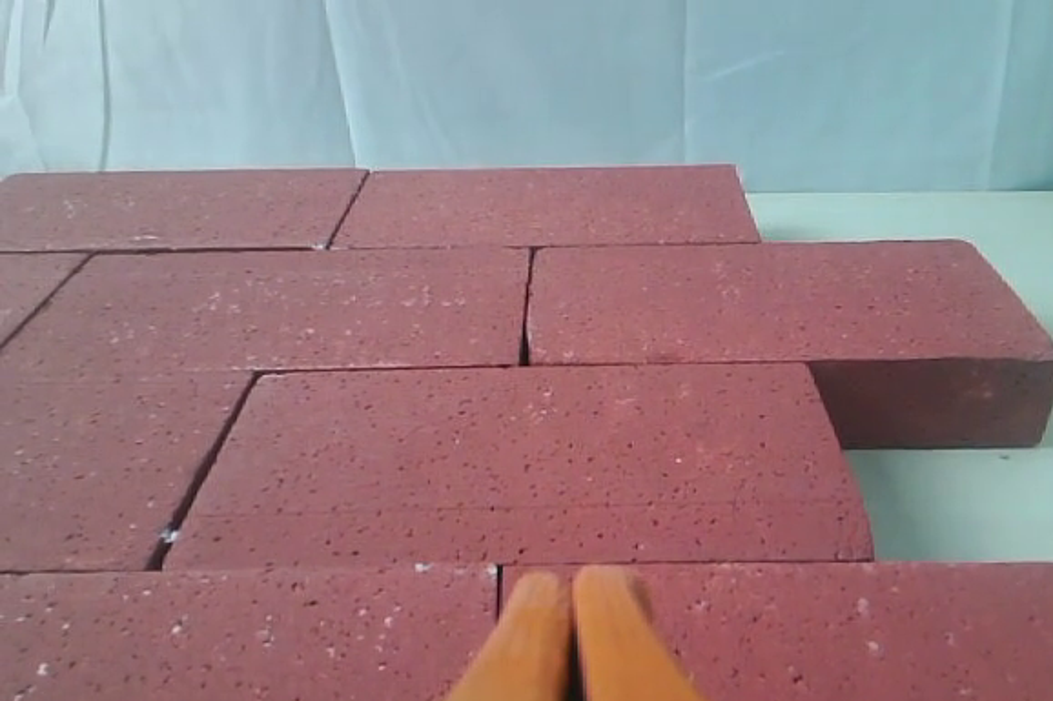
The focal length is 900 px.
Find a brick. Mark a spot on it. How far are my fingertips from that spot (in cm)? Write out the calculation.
Where the fingertips would meet: pixel (576, 639), depth ≈ 12.0 cm
Brick: pixel (930, 355), depth ≈ 39.3 cm
Forward = object depth − fingertip depth = 39.3 − 12.0 = 27.3 cm
Right of the fingertips ≈ 15.2 cm
Down from the fingertips ≈ -5.2 cm
Total distance = √(forward² + right² + down²) = √(27.3² + 15.2² + (-5.2)²) = 31.7 cm
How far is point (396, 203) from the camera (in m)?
0.541
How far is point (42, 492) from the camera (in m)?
0.329
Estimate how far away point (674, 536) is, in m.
0.305
